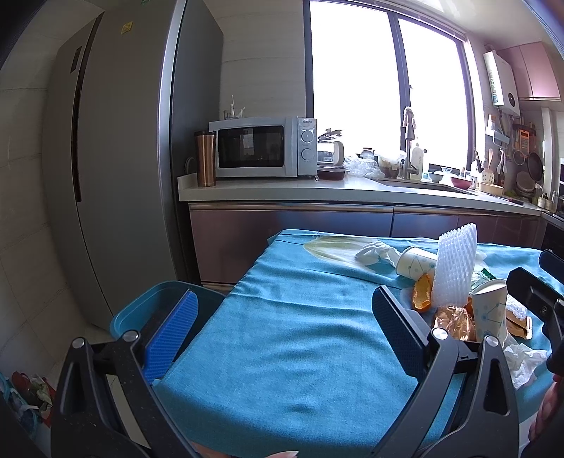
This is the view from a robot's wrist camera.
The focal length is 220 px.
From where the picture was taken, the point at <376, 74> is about 42.5 inches away.
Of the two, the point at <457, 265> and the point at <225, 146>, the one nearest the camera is the point at <457, 265>.
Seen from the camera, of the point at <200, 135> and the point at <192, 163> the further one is the point at <192, 163>.
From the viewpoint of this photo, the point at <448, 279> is 8.8 inches away.
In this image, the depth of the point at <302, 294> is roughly 11.8 inches.
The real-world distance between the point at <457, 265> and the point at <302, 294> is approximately 8.8 inches.
